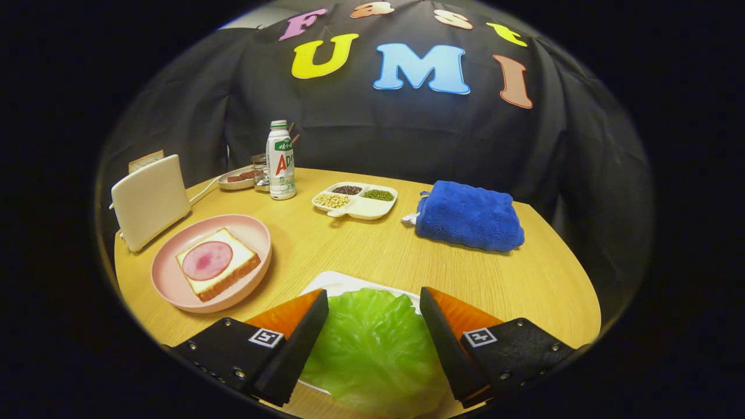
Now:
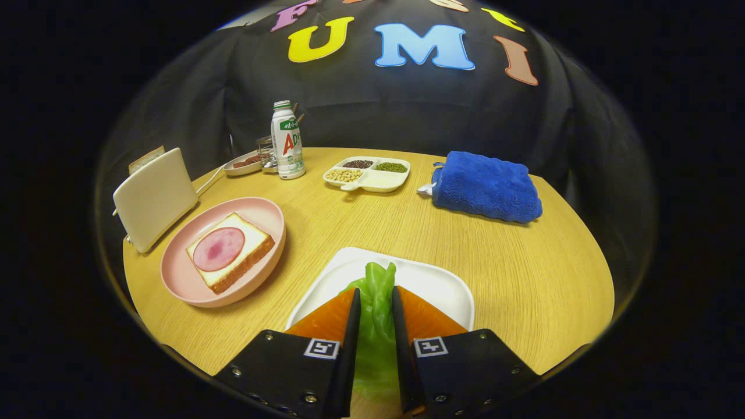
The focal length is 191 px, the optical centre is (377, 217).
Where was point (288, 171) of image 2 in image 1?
[280, 192]
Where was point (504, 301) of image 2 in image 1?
hidden
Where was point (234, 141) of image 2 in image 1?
[230, 153]
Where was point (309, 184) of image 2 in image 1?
[298, 207]
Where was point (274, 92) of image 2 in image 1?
[274, 107]
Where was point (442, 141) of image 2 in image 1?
[431, 168]
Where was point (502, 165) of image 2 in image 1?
[486, 195]
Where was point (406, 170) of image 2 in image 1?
[393, 198]
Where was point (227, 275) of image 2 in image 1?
[213, 286]
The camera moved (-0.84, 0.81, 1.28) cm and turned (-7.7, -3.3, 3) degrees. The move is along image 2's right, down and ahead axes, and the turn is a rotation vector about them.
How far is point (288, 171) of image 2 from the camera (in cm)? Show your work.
Match in image 1: (280, 192)
Lens distortion: too large to triangulate
Depth by eye ≈ 38.6 cm
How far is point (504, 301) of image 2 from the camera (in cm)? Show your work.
Match in image 1: hidden, so can't triangulate
Depth by eye ≈ 14.5 cm
